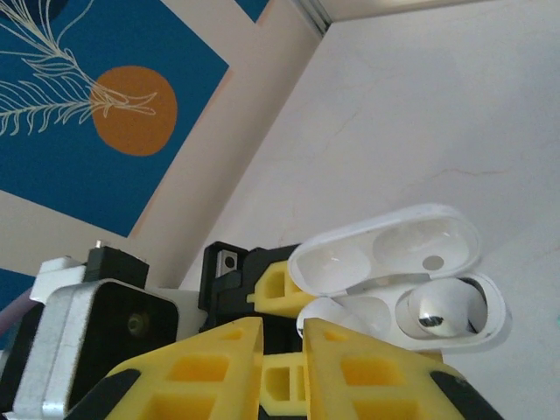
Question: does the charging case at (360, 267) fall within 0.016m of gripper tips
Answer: No

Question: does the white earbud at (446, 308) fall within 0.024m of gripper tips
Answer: No

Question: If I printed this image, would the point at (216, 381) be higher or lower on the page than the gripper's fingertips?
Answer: Lower

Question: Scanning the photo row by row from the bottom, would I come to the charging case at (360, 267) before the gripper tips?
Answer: No

